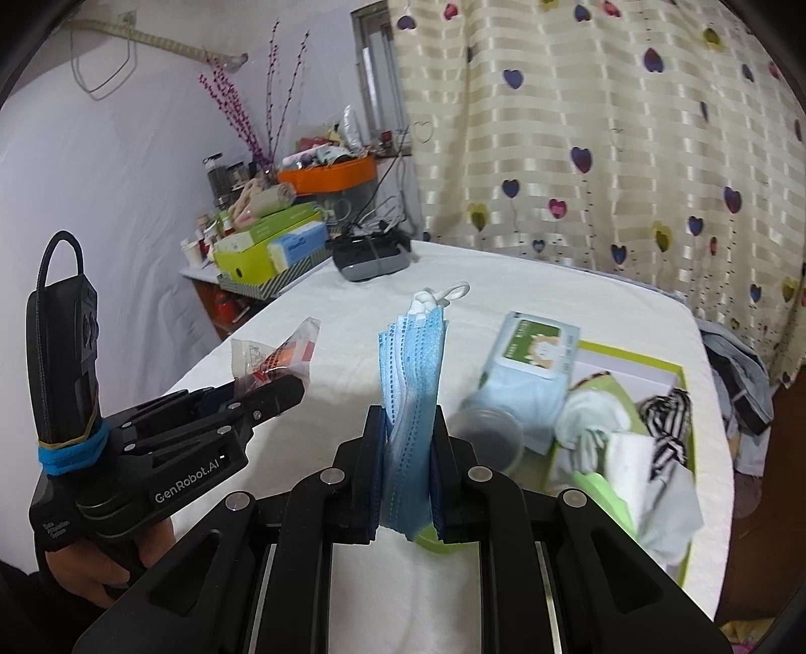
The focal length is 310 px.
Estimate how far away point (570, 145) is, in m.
0.535
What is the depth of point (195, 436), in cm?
10.8
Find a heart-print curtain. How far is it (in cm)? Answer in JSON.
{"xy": [604, 150], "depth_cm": 45.7}
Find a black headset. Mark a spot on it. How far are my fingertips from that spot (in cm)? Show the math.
Where the fingertips would meet: pixel (403, 422), depth ≈ 12.9 cm
Black headset: pixel (370, 259), depth ≈ 56.0 cm
Forward = object depth − fingertip depth = 56.0 − 12.9 = 43.1 cm
Right of the fingertips ≈ -5.7 cm
Down from the fingertips ≈ -18.1 cm
Total distance = √(forward² + right² + down²) = √(43.1² + (-5.7)² + (-18.1)²) = 47.1 cm
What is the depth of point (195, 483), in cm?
8.9
